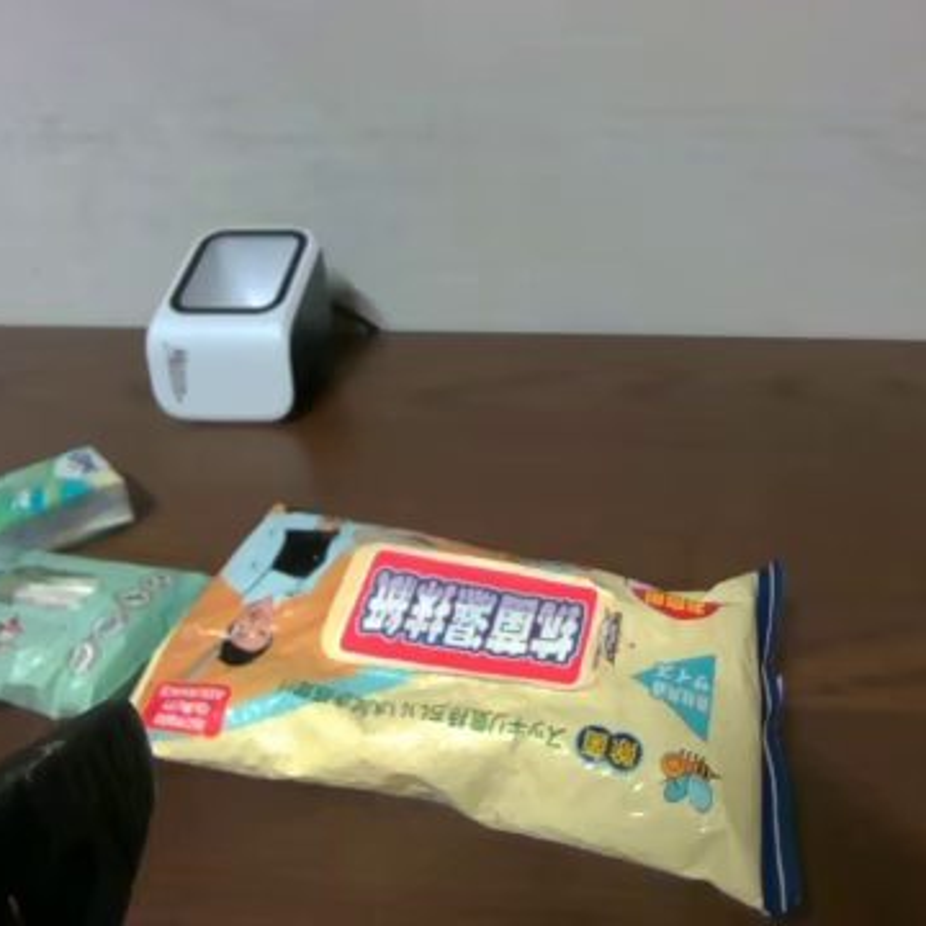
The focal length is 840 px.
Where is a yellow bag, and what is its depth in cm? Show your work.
Position in the image: (410, 664)
Edge pixels: (208, 594), (778, 740)
Span in the image = √((778 - 208)² + (740 - 594)²) = 588 px
True span ≈ 20.0 cm
Distance = focal length × true span / span in the image = 840 × 20.0 / 588 = 28.6 cm
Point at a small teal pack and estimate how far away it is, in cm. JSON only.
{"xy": [42, 628], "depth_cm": 30.7}
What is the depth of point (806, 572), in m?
0.377
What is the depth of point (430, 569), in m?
0.298
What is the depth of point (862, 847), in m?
0.262
